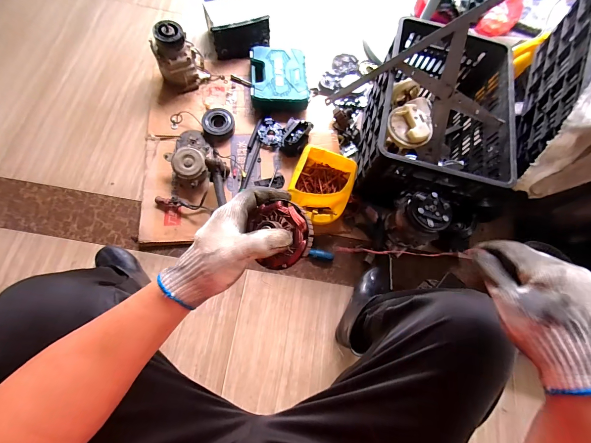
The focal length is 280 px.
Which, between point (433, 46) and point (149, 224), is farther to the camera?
point (149, 224)

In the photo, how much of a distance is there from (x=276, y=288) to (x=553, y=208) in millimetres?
778

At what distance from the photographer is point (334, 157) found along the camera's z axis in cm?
89.8

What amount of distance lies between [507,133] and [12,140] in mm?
1517

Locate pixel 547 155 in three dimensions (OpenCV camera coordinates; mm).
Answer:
(578, -151, 649)

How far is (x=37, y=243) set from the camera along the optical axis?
0.804 metres

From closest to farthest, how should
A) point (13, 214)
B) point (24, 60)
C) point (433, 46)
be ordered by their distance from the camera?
point (433, 46) < point (13, 214) < point (24, 60)

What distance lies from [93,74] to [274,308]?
1.099m

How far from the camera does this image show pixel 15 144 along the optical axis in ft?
3.068

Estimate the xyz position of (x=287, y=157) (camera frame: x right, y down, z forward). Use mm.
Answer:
(-27, -212, 935)

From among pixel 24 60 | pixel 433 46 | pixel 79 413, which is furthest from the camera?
pixel 24 60

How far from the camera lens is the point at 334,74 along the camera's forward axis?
3.550 feet

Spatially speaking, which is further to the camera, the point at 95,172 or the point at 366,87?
the point at 366,87

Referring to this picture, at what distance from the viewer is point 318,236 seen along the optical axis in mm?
868

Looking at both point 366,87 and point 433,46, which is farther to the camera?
point 366,87

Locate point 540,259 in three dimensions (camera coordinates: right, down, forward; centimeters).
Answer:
(22.4, 3.5, 25.8)

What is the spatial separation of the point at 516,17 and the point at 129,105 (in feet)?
4.769

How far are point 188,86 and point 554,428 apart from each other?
119.5 centimetres

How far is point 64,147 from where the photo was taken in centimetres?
94.5

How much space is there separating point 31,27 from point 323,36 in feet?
3.812

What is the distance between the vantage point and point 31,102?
1.013 metres

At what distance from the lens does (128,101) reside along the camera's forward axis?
101.5 centimetres

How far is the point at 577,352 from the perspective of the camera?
8.74 inches
